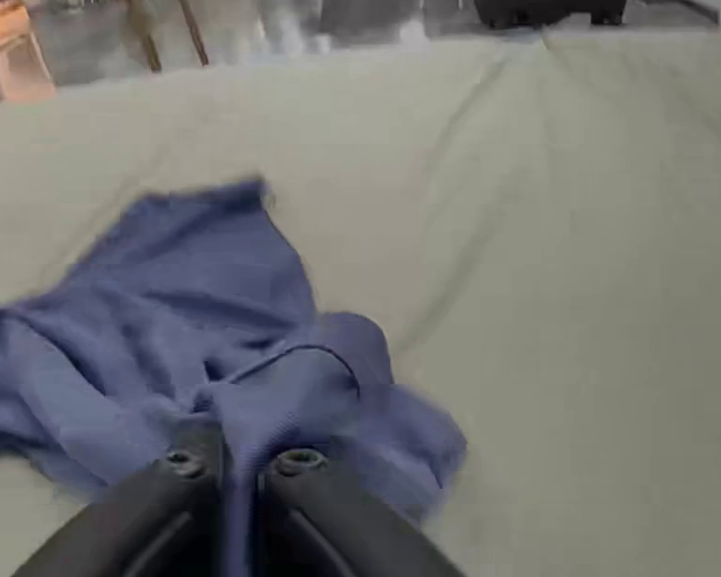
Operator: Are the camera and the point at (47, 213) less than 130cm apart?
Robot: yes
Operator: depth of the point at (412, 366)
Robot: 35.0cm
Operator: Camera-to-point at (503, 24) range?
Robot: 211.3cm
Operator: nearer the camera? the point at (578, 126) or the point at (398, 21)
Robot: the point at (578, 126)
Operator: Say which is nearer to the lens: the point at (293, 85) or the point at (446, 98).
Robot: the point at (446, 98)
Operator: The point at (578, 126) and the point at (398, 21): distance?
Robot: 246.0cm
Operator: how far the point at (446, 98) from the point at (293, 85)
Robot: 25.6cm
